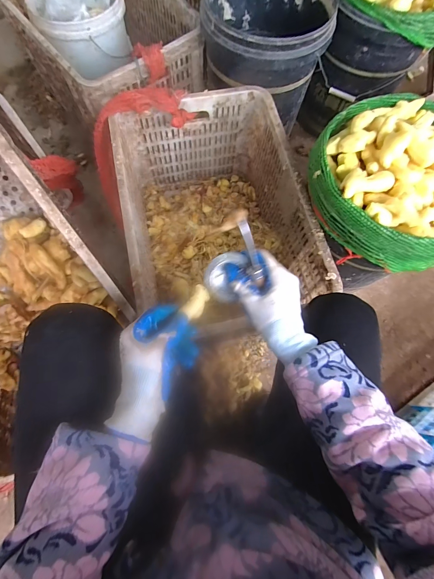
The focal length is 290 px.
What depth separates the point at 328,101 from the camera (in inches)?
32.91

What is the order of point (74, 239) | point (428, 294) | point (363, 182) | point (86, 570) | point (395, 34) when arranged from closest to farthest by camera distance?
point (86, 570) → point (74, 239) → point (363, 182) → point (395, 34) → point (428, 294)

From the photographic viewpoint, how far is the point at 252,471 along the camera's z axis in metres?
0.367

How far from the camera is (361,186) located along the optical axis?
1.482ft

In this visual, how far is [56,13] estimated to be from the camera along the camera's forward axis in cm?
75.2

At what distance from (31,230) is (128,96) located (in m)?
0.330

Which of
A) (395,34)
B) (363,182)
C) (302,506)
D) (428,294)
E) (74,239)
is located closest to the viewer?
(302,506)

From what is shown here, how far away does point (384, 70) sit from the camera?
2.359ft

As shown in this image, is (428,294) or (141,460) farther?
(428,294)

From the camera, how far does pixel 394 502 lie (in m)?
0.263

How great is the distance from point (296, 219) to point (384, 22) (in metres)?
0.463

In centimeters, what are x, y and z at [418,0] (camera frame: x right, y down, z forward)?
(46.6, -66.9, 66.6)

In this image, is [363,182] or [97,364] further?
[363,182]

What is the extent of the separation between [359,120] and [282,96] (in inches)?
11.93

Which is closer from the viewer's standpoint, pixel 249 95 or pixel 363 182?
pixel 363 182

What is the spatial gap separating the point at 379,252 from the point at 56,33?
92.2cm

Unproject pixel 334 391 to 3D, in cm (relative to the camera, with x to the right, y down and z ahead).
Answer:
(12.3, 10.7, 30.3)

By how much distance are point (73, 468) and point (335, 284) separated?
45.8cm

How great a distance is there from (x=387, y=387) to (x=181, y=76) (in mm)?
957

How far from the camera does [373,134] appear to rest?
0.479 meters

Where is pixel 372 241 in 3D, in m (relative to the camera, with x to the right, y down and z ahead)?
(0.251, -0.078, 0.465)

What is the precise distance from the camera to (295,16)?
2.418ft

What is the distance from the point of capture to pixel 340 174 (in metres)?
0.491
